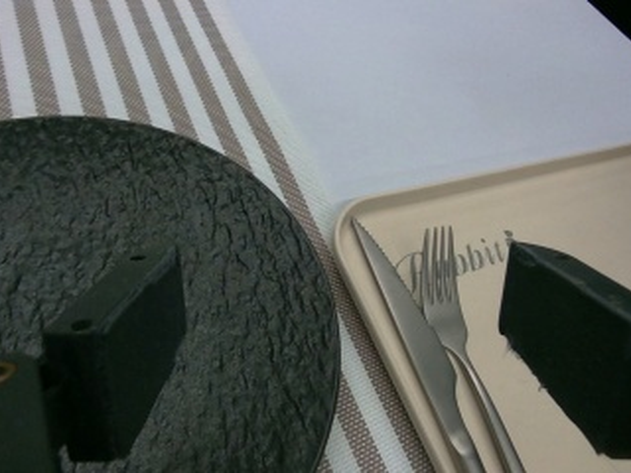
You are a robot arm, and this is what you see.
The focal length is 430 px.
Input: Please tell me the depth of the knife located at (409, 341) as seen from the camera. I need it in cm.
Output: Around 21.3 cm.
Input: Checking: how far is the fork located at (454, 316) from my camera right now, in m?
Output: Estimated at 0.232 m.
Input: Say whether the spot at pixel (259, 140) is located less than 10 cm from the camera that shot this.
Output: No
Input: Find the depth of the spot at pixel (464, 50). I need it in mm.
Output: Somewhere near 399 mm.
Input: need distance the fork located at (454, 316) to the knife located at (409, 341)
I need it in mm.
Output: Somewhere around 36 mm.
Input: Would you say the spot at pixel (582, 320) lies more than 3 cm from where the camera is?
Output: Yes
